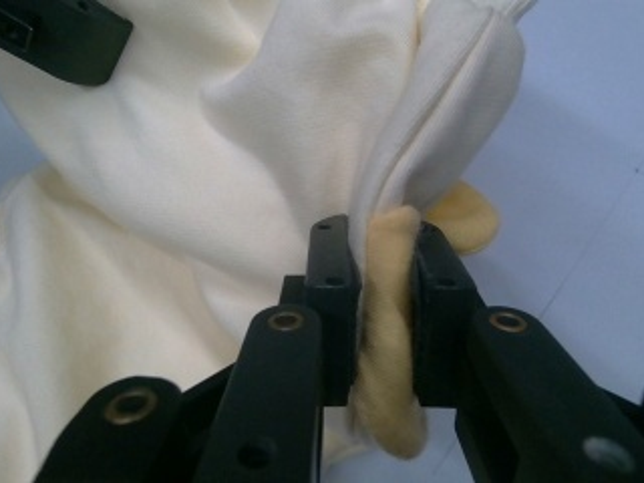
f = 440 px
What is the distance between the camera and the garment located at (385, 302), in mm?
Its depth is about 81 millimeters.
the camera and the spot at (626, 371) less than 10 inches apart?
yes
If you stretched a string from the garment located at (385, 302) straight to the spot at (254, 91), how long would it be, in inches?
~2.1 inches
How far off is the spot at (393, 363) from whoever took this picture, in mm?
Its depth is about 79 millimeters.
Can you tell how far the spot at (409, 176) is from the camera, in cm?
Around 8.4 centimeters.
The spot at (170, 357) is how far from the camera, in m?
Roughly 0.135 meters from the viewpoint.
